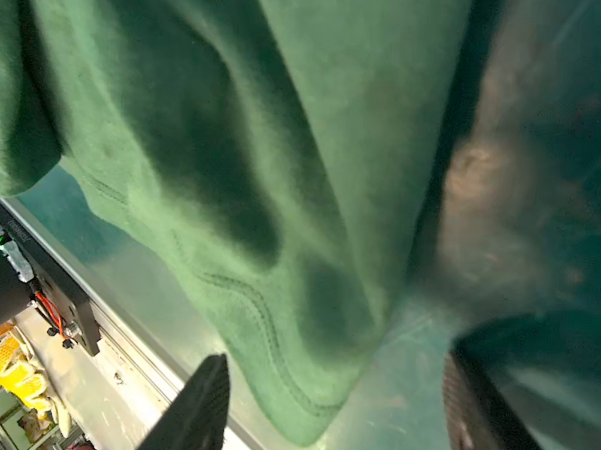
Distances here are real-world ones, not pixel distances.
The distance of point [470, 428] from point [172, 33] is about 3.8 in.
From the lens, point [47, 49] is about 5.5 in away.
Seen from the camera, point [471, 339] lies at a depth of 3.7 in.
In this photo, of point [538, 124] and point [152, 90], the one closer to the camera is point [538, 124].
